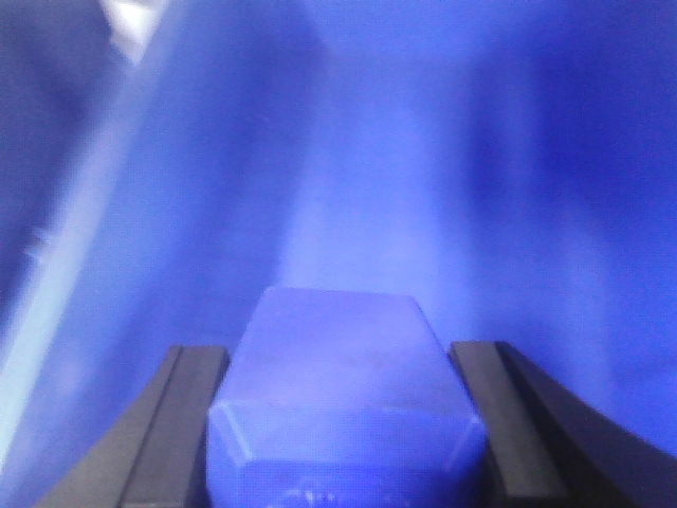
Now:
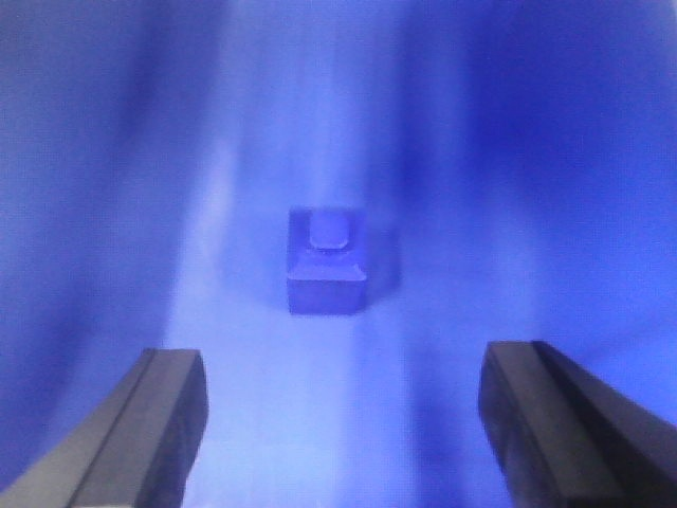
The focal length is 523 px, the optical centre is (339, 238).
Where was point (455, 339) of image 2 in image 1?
[535, 345]
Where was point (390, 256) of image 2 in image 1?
[471, 263]
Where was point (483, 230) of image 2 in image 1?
[564, 235]
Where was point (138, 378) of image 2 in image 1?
on the gripper
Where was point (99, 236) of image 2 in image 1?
[205, 248]
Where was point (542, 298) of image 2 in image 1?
[624, 308]
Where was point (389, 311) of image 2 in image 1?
[471, 317]
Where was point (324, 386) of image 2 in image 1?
hidden
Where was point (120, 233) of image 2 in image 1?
[221, 244]
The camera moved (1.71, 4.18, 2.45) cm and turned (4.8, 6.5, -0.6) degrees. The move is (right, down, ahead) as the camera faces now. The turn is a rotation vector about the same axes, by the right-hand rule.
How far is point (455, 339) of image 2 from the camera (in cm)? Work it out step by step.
Match in image 1: (535, 345)
Lens distortion: small
Without the rotation = (535, 345) rotated by (-4.8, -6.5, 0.6) degrees = (472, 389)
Disparity in y = 389 - 339 = 50 px
Pixels from centre = 389 - 238 = 151 px
Depth = (focal length × move down - pixels from centre × move ahead) / disparity = (523 × 4.18 - 151 × 2.45) / 50 = (2186.14 - 369.95) / 50 = 1816.19 / 50 = 36.3 cm
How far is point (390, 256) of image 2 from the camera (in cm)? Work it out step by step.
Match in image 1: (471, 263)
Lens distortion: small
Without the rotation = (471, 263) rotated by (-4.8, -6.5, 0.6) degrees = (410, 307)
Disparity in y = 307 - 256 = 51 px
Pixels from centre = 307 - 238 = 69 px
Depth = (focal length × move down - pixels from centre × move ahead) / disparity = (523 × 4.18 - 69 × 2.45) / 51 = (2186.14 - 169.05) / 51 = 2017.09 / 51 = 39.6 cm
